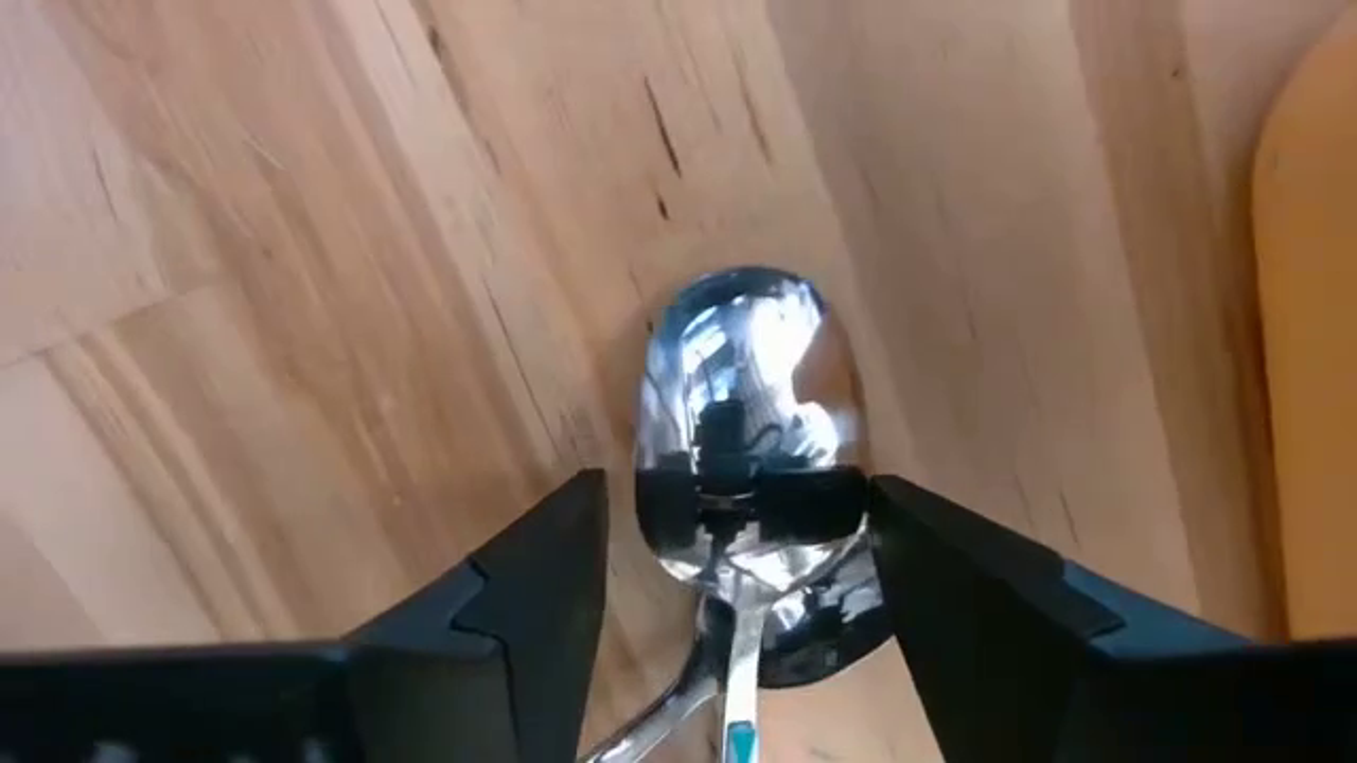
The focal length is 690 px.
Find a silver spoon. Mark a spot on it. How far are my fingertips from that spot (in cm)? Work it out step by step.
Where the fingertips would meet: at (759, 499), depth ≈ 10.9 cm
Silver spoon: at (751, 484), depth ≈ 10.1 cm
Ahead = object depth − fingertip depth = 10.1 − 10.9 = -0.8 cm
Right of the fingertips ≈ -0.2 cm
Down from the fingertips ≈ -0.4 cm
Total distance = √(ahead² + right² + down²) = √((-0.8)² + (-0.2)² + (-0.4)²) = 0.9 cm
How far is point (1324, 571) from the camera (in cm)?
11.5
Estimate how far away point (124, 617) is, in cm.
10.9
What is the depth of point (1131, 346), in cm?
11.7
